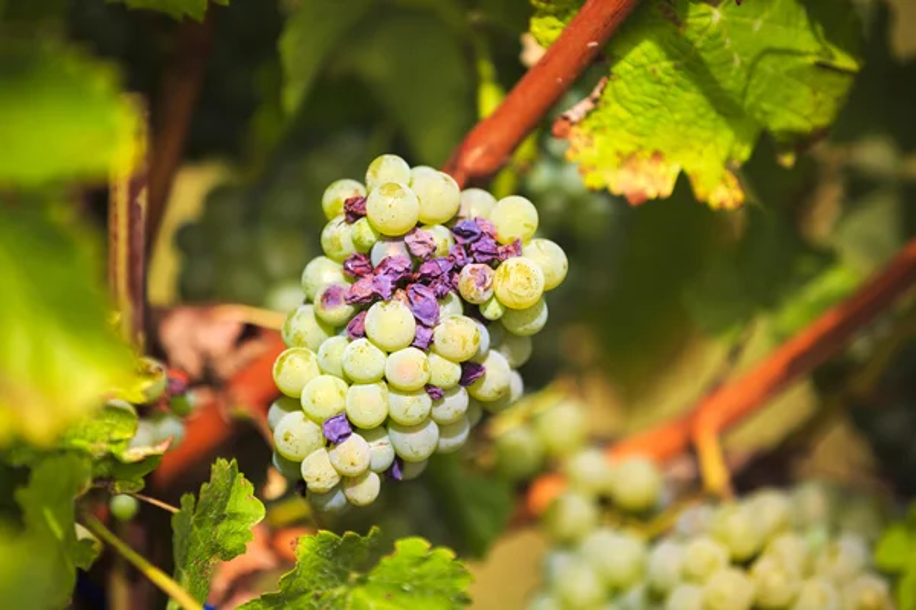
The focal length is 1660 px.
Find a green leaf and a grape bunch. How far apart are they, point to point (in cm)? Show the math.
Green leaf: at (214, 526), depth ≈ 48.4 cm
Grape bunch: at (406, 328), depth ≈ 45.8 cm
Difference across the image ≈ 8.1 cm
Depth difference = 48.4 - 45.8 = 2.6 cm
Distance = √(difference across the image² + depth difference²) = √(8.1² + 2.6²) = 8.5 cm
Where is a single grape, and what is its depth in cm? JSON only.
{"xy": [393, 209], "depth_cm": 46.0}
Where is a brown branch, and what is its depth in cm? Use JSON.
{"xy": [177, 115], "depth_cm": 61.9}
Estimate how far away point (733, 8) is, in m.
0.51
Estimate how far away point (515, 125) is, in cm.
49.2
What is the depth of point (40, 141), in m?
0.41
